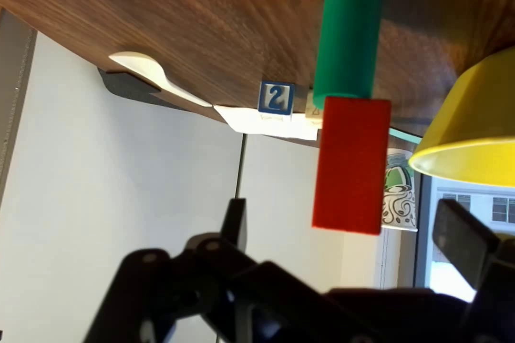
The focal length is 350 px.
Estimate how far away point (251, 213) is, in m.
1.715
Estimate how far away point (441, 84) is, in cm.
27.7
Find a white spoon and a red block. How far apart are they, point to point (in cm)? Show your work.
White spoon: at (132, 60), depth ≈ 28.3 cm
Red block: at (349, 193), depth ≈ 15.0 cm
Difference in the image plane ≈ 17.8 cm
Depth difference = 28.3 - 15.0 = 13.3 cm
Distance = √(difference in the image plane² + depth difference²) = √(17.8² + 13.3²) = 22.2 cm
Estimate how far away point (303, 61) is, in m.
0.266
